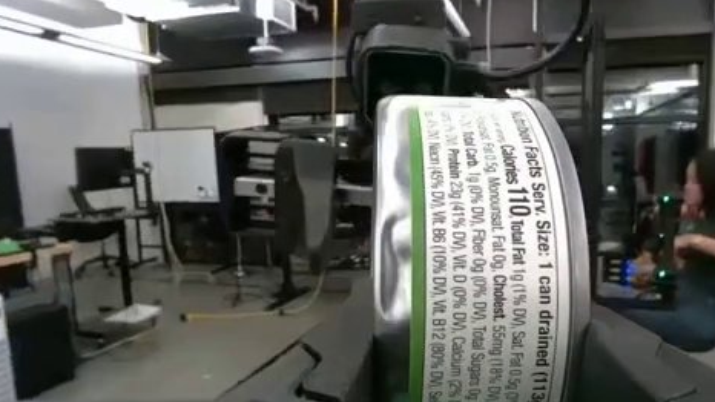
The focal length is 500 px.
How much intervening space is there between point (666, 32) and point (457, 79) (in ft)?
17.158

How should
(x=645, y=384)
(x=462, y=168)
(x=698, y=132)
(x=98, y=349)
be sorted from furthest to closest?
(x=698, y=132)
(x=98, y=349)
(x=462, y=168)
(x=645, y=384)

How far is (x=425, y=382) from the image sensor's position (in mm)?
76

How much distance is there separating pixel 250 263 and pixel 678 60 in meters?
4.784

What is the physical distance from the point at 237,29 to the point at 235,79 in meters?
0.527

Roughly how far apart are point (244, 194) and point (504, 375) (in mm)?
210

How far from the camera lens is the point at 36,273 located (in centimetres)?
350.5

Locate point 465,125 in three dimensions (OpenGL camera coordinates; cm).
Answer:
(1.9, 1.3, -8.7)

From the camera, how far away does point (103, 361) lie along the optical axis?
3611 mm

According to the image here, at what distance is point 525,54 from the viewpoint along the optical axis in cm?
480.9

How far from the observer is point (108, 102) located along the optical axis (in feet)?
15.746

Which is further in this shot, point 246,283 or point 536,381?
point 246,283

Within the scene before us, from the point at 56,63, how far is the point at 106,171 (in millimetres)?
1215

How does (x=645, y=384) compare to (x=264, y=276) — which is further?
(x=264, y=276)

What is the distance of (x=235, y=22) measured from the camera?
15.362 feet

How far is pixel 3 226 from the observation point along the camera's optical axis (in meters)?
3.597

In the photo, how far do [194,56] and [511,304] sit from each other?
18.243 feet

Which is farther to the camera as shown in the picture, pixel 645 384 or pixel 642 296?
pixel 642 296

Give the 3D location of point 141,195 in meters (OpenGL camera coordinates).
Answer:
(-1.713, 0.038, -4.199)

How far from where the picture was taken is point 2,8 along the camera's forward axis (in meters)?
3.688

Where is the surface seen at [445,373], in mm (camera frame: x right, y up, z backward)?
(14, -27, -75)

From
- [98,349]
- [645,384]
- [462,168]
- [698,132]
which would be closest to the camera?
[645,384]

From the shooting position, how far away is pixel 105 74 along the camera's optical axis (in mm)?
4774
